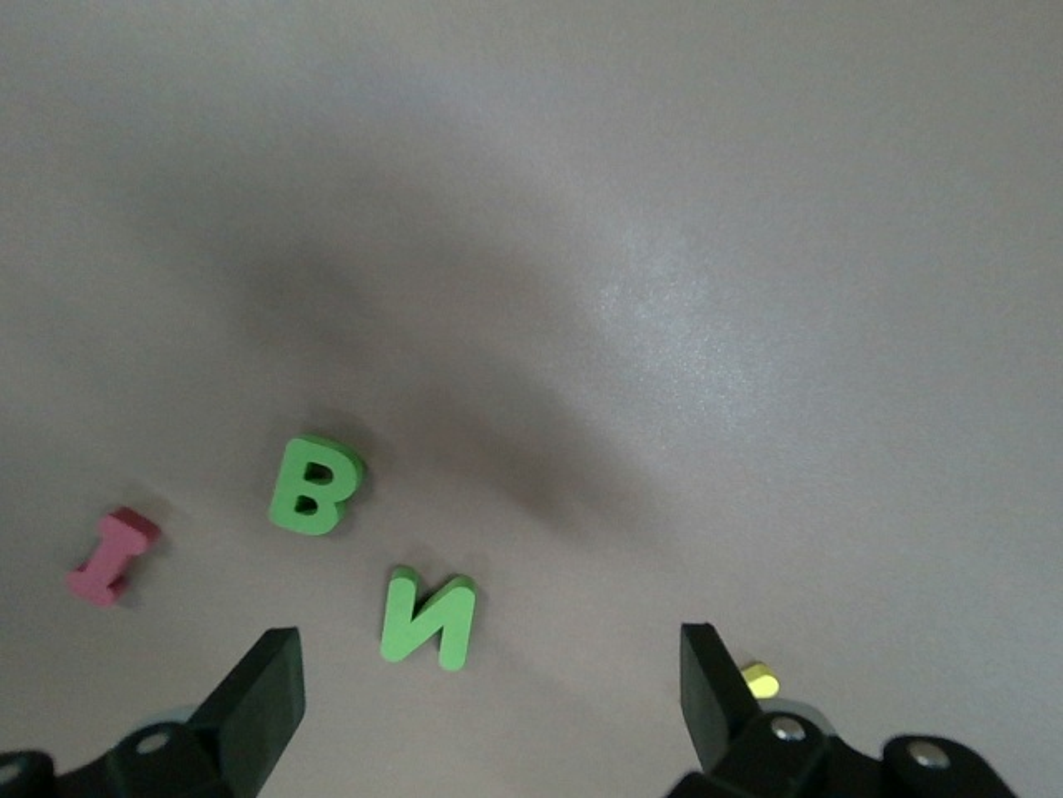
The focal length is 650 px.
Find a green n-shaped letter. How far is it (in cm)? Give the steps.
Pixel: (444, 614)
Edge pixels: (386, 612), (471, 625)
Apparent size = sqrt((471 - 386)**2 + (625 - 612)**2) = 86 px
Actual size ~ 2.9 cm
Distance = focal length * actual size / apparent size = 650 * 2.9 / 86 = 21.9 cm
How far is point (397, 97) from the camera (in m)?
0.194
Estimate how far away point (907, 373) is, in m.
0.212
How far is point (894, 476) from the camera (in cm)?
21.8
